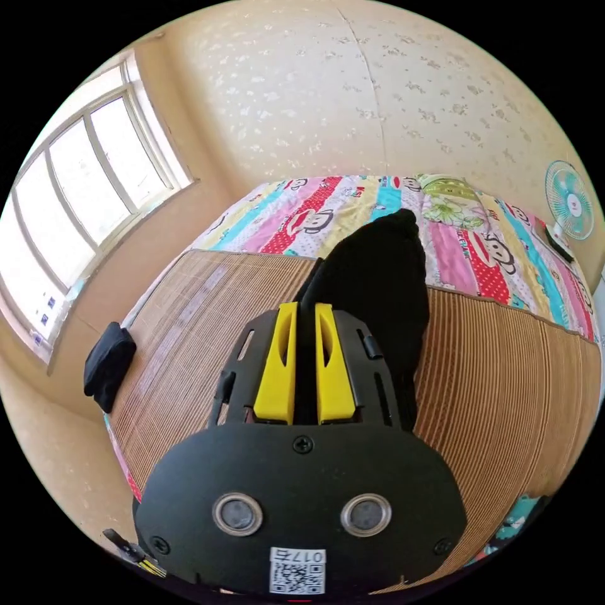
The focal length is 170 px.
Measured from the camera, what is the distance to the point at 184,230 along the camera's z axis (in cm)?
116.0

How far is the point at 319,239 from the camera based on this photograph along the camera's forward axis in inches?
20.19

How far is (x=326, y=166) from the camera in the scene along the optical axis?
2.912 ft

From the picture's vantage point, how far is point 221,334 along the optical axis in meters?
0.402

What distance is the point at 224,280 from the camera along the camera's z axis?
52.3 cm

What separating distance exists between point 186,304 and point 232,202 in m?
1.385

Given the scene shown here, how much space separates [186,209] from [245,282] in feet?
4.094

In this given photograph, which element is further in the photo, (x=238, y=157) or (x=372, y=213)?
(x=238, y=157)

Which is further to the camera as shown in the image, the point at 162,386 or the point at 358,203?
the point at 358,203

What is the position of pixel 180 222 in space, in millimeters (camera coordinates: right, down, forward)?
(-987, -699, 1109)

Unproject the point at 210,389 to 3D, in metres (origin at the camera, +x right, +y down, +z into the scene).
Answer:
(-0.197, 0.170, 0.322)

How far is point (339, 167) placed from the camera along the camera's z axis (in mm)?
859

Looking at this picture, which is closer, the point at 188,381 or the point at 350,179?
the point at 188,381

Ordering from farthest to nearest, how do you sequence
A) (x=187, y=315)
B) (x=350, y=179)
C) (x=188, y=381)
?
(x=350, y=179) > (x=187, y=315) > (x=188, y=381)

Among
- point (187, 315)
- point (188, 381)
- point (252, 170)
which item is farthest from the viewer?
point (252, 170)

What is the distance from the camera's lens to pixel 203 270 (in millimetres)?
600

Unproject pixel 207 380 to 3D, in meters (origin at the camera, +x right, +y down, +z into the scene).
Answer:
(-0.212, 0.156, 0.338)

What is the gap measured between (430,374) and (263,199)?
1080 millimetres

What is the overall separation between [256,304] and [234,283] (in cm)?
13.3

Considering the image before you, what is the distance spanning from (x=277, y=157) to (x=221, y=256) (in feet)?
3.014

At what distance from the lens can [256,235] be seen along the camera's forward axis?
63.6 cm

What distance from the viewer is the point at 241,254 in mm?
582

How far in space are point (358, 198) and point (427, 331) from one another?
60.1 centimetres
